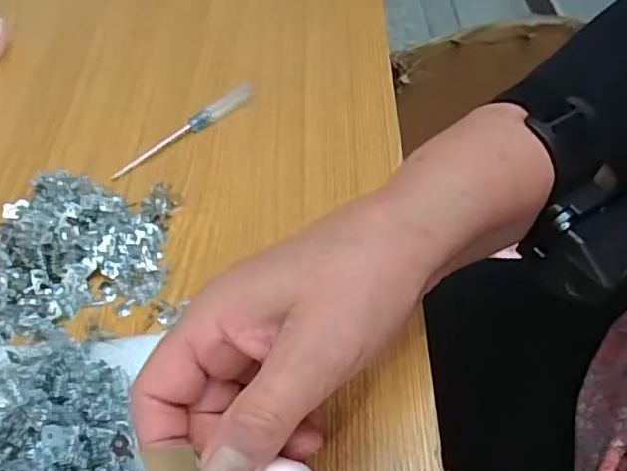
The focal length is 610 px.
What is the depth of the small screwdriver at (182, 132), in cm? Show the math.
Edges: (110, 180), (250, 89)
Real size across the line of sight: about 11.8 cm
Size in the image = sqrt((250 - 110)^2 + (180 - 89)^2) = 167 px
Distance from the camera = focal length * real size / size in the image = 610 * 11.8 / 167 = 43.1 cm
